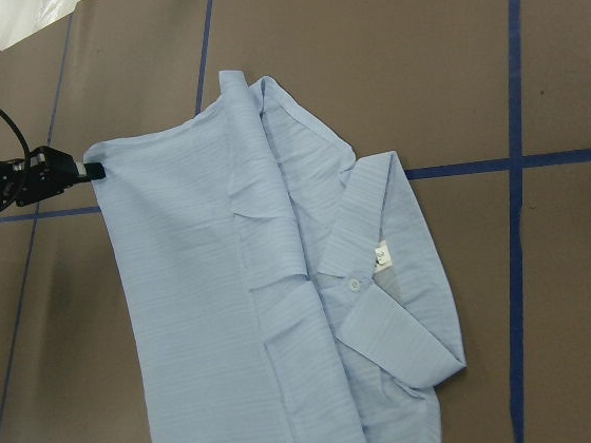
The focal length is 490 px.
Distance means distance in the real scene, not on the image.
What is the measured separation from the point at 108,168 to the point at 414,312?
0.490 m

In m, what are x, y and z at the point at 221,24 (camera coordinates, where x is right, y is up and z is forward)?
(-0.100, 0.264, 0.652)

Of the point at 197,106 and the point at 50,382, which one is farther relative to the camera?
the point at 50,382

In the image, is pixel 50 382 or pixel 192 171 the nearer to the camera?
pixel 192 171

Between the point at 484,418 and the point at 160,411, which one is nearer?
the point at 484,418

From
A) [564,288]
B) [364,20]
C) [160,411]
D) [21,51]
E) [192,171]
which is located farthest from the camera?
[21,51]

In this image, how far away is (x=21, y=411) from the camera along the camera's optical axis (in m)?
0.759

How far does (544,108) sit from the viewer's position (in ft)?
1.275

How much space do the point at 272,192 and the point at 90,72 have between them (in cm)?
50.2

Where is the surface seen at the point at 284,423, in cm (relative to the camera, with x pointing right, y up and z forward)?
(-1.1, -19.3, 47.0)

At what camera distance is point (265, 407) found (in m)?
0.486

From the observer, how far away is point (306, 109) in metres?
0.537

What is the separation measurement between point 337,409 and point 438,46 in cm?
34.8

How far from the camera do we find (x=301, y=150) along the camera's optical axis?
0.527 metres

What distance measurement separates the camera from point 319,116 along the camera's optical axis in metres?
0.523

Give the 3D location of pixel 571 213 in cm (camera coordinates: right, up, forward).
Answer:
(20.7, 0.6, 36.2)

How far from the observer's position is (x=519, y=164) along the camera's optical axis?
1.284 ft

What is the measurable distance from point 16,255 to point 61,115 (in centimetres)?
26.1

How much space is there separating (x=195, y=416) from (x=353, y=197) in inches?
11.51

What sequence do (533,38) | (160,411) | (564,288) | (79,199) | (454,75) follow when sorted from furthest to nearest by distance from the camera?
(79,199)
(160,411)
(454,75)
(533,38)
(564,288)

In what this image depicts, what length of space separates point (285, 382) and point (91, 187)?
473 mm

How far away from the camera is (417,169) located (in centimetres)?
44.3

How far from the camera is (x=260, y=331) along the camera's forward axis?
509 millimetres
